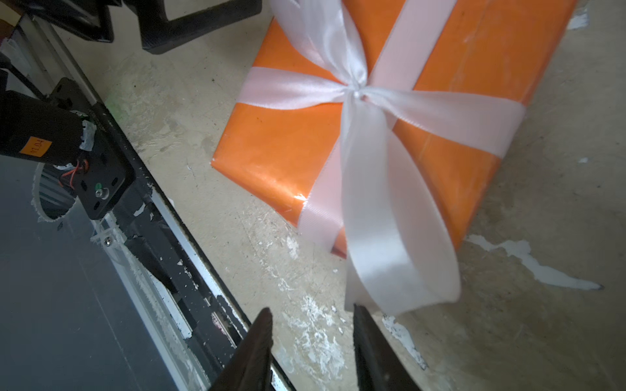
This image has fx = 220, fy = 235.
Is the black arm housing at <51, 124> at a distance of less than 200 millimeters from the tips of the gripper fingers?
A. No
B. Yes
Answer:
A
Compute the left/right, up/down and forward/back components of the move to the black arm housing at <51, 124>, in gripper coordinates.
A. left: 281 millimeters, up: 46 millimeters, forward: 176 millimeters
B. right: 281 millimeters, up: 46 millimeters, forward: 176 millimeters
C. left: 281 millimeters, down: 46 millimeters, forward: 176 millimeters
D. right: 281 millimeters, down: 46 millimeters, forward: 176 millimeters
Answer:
A
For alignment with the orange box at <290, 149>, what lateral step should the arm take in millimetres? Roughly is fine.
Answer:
Left: 11 millimeters
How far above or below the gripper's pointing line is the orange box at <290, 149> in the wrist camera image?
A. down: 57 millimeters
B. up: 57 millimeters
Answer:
B
